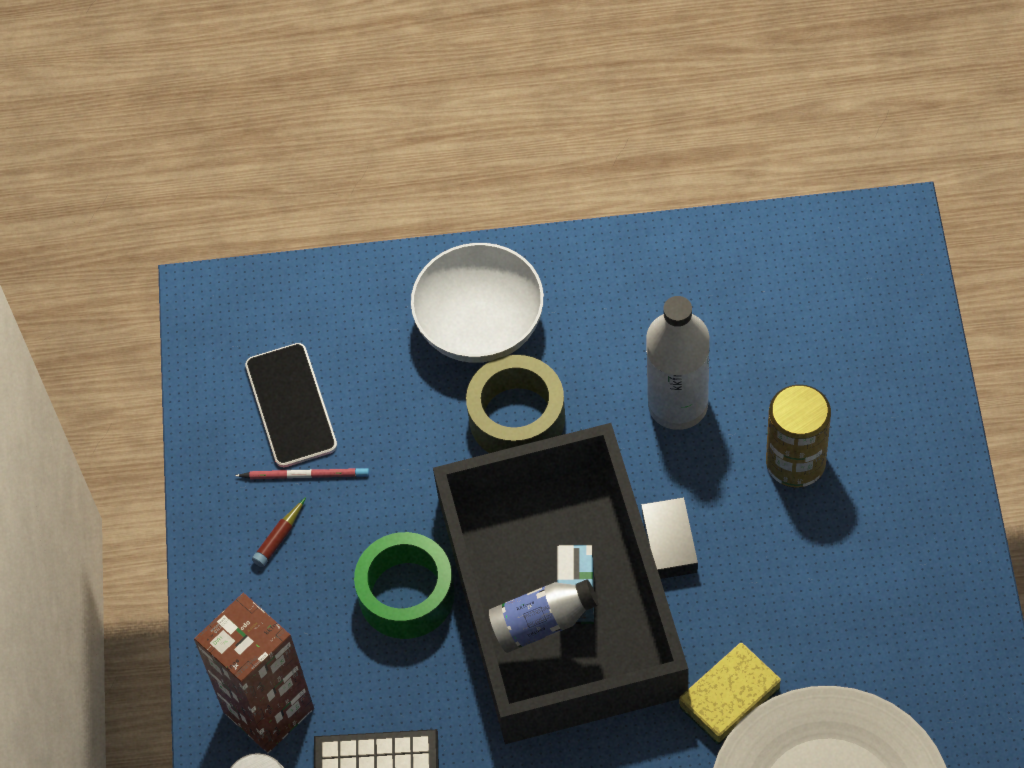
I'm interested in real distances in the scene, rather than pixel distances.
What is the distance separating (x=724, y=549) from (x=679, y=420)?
0.157m

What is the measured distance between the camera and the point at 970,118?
3.887m

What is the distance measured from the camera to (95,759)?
339.1 centimetres

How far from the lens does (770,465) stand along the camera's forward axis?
2.870 m

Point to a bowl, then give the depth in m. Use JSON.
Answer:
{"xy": [477, 302], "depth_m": 3.017}

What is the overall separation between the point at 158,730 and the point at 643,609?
928 mm

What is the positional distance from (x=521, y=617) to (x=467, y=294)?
460mm

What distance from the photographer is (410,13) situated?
404.1 cm

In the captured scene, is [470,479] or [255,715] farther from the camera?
[470,479]

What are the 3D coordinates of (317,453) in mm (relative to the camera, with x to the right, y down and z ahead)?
(-217, 78, 2928)

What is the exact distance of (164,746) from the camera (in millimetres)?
3471

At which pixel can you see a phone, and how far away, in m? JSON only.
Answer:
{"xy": [291, 405], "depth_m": 2.960}

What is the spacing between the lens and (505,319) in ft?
9.856

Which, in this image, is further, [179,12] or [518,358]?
[179,12]

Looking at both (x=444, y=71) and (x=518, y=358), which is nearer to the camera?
(x=518, y=358)

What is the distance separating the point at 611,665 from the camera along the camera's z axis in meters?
2.788

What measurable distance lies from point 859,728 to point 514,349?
57.3 centimetres

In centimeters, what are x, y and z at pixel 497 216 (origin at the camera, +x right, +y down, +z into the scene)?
(-2.1, -24.6, 385.0)

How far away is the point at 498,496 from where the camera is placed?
2895 mm
